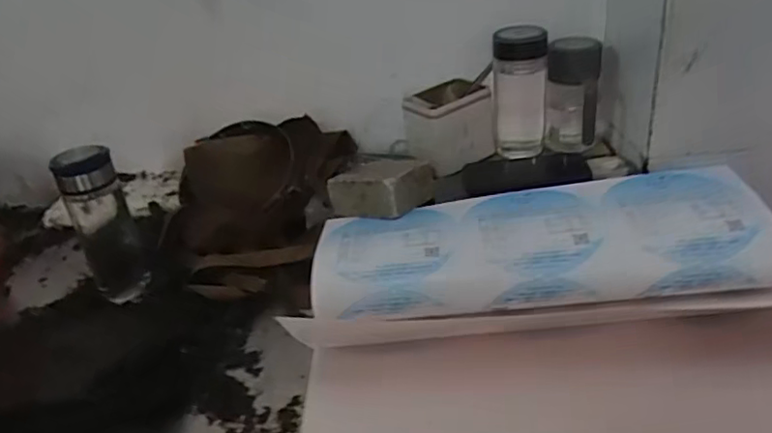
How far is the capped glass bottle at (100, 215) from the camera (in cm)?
72.5
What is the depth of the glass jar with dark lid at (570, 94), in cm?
90.2
